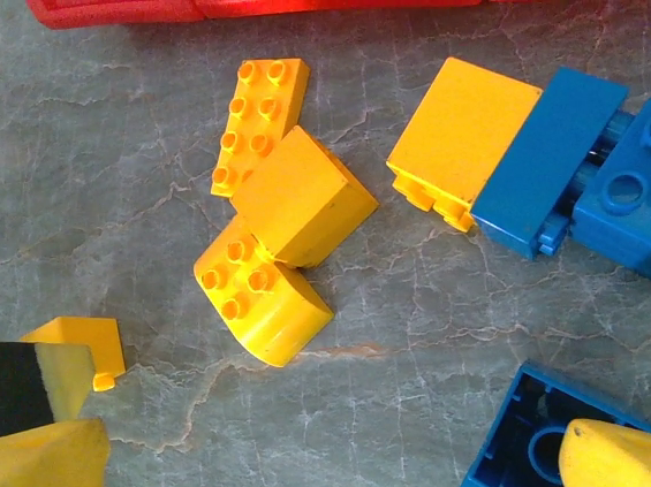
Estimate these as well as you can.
quick one: does the yellow brick at (302,202) move right or left to get to the yellow lego at (474,109)? Answer: right
With the yellow brick at (302,202) as the fixed target, is the yellow lego at (474,109) moved down or up in the image? Answer: down
Would a 0.1 metres advance along the gripper axis move the fingertips beyond the level of the yellow lego at (474,109)? Answer yes or no. Answer: yes
